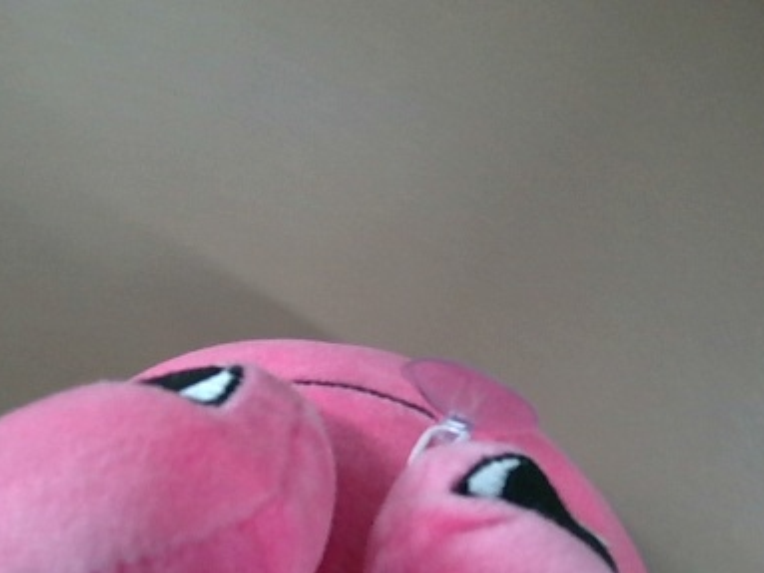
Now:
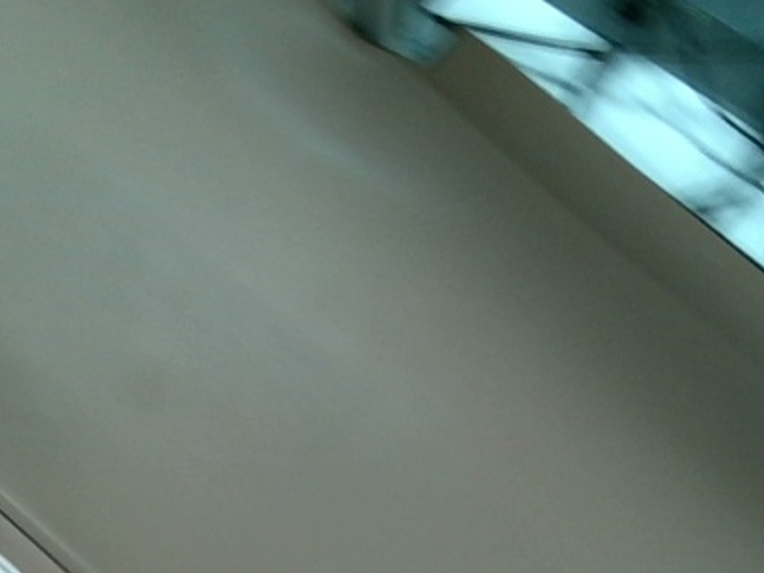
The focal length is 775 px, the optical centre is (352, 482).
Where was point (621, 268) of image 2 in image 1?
out of view
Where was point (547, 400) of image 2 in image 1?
out of view
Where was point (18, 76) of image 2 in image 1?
out of view
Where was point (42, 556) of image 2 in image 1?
out of view
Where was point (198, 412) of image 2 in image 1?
out of view
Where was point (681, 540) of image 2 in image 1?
out of view
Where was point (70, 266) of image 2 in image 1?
out of view
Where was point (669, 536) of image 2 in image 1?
out of view
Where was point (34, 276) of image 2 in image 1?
out of view
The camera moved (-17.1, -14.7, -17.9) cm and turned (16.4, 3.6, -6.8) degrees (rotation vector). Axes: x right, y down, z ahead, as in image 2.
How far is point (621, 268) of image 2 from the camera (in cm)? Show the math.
Match in image 1: out of view, so can't triangulate
Estimated depth ≈ 50.3 cm
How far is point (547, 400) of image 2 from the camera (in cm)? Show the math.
Match in image 1: out of view, so can't triangulate
Estimated depth ≈ 49.8 cm
